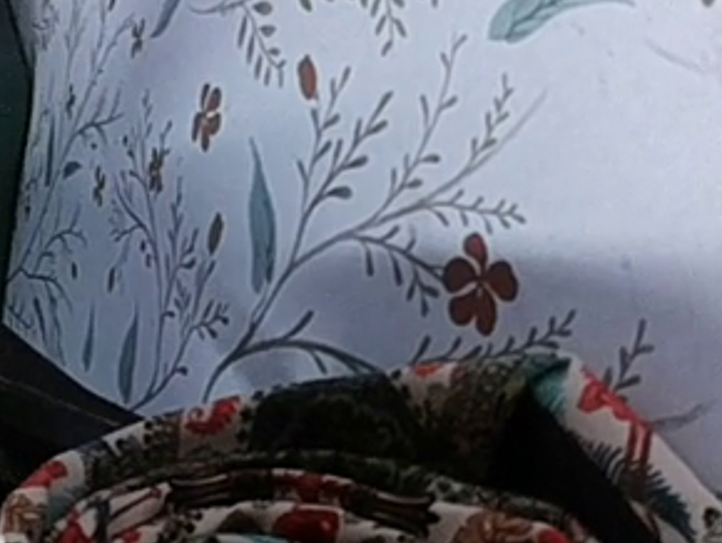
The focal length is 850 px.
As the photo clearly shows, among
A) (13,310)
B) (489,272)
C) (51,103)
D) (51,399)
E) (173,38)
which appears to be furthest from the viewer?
(13,310)

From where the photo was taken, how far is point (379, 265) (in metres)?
0.136

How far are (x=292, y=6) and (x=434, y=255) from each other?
69 millimetres

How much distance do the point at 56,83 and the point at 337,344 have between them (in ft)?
0.830

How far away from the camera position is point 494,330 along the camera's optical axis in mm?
113

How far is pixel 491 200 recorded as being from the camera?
0.375ft

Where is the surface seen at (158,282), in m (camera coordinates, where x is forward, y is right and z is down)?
(0.222, -0.054, 0.002)

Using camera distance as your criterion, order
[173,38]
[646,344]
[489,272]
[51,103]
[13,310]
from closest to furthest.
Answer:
[646,344] < [489,272] < [173,38] < [51,103] < [13,310]

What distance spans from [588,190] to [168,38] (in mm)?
159

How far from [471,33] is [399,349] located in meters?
0.049

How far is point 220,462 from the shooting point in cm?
10.2

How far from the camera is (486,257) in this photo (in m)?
0.115

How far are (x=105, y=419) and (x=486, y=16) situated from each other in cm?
10.0

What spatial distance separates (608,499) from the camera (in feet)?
0.286

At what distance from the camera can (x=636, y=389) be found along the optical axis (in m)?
0.092

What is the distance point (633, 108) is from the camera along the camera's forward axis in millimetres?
94

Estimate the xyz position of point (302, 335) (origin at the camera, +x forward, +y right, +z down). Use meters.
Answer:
(0.156, -0.011, 0.012)

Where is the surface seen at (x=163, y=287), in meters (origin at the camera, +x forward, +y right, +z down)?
(0.220, -0.052, 0.004)

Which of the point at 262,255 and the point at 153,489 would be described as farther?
the point at 262,255

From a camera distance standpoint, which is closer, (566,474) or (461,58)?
(566,474)

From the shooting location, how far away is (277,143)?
16.8cm

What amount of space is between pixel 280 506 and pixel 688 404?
4.6 cm
